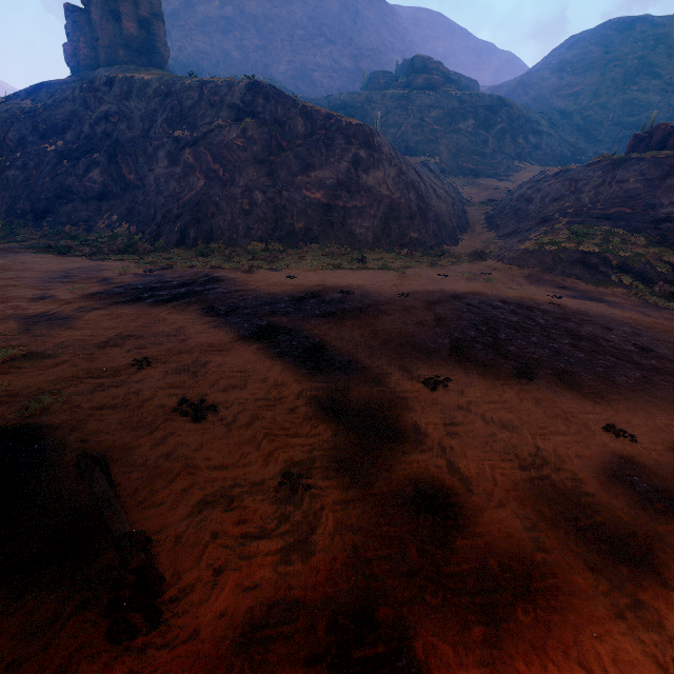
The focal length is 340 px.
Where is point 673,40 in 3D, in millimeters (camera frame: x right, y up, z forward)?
(58003, 51104, 58094)

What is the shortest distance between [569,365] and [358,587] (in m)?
8.57

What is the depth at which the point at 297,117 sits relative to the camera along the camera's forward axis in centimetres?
2900

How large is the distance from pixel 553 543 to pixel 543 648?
136cm

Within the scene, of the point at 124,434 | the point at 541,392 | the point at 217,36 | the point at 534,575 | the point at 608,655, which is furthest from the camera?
the point at 217,36

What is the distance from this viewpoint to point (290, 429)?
20.8ft

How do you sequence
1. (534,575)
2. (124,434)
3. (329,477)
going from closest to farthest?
1. (534,575)
2. (329,477)
3. (124,434)

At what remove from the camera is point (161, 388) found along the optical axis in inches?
292

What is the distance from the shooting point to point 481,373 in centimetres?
879

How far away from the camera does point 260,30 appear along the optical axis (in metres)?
74.4

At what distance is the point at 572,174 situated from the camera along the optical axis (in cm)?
2812

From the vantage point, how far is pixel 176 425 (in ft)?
20.6

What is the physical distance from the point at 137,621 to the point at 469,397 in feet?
22.1

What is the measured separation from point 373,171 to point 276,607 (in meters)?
28.2

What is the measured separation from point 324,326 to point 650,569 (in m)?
8.86

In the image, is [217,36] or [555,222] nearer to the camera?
[555,222]

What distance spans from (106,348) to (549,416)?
1092 cm

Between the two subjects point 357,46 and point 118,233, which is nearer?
point 118,233

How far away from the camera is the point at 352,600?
374 cm

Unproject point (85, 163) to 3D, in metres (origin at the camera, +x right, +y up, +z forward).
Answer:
(-20.72, 14.29, 27.80)

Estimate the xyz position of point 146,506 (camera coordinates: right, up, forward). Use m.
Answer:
(-2.65, -2.36, 4.70)

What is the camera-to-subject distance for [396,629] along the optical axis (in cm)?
351

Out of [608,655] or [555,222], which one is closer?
[608,655]
